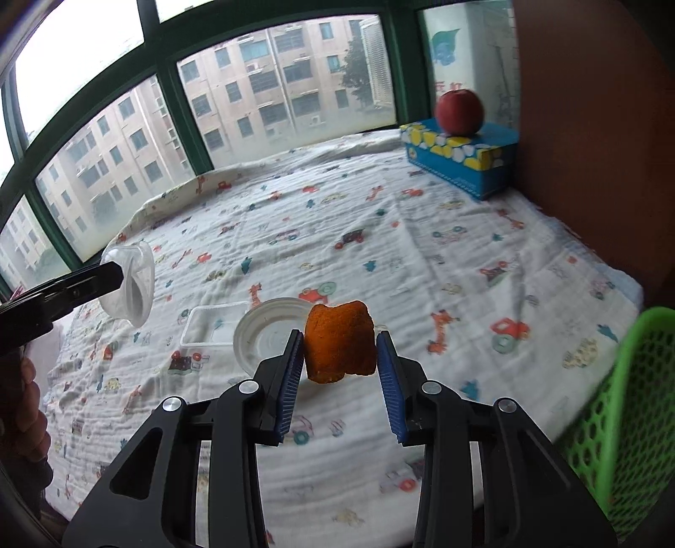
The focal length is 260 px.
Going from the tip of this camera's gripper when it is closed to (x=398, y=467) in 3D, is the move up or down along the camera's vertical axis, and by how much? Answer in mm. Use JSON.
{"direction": "down", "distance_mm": 104}

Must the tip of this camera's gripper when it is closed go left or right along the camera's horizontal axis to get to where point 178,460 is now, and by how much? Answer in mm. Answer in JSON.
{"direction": "left", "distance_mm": 43}

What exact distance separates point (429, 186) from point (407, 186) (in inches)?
1.51

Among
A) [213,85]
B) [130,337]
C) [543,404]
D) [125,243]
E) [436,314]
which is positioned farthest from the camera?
[125,243]

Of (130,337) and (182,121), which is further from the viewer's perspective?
(182,121)

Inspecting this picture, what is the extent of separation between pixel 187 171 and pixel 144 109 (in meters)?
0.236

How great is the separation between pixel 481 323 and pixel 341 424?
0.154 m

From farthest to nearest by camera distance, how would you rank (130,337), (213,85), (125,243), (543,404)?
1. (125,243)
2. (213,85)
3. (130,337)
4. (543,404)

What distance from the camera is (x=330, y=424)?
0.185 m

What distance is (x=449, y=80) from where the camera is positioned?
2.296 ft

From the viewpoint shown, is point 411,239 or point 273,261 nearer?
point 411,239

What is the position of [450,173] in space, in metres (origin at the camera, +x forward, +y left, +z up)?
(0.393, -0.188, 0.169)

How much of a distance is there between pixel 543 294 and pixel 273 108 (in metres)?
0.701

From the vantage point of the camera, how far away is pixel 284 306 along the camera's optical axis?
0.263 m

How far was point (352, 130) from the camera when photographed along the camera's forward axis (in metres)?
0.685

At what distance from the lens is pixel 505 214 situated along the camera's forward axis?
0.320 meters

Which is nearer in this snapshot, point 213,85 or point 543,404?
point 543,404

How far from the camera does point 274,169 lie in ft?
2.003

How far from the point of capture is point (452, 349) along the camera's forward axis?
20.6 cm

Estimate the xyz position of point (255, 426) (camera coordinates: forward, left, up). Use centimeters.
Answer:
(6.2, 2.4, -4.4)

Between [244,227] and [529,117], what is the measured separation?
1.672 feet

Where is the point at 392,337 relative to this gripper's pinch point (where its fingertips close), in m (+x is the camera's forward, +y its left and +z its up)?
(0.104, -0.048, -0.024)

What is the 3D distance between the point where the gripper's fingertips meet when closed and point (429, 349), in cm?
11.9

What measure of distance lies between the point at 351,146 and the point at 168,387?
62.8 centimetres

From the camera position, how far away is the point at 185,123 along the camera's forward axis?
1.585 ft

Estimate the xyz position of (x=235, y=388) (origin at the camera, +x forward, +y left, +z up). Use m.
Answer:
(0.073, 0.034, -0.038)

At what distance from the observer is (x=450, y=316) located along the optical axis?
0.232m
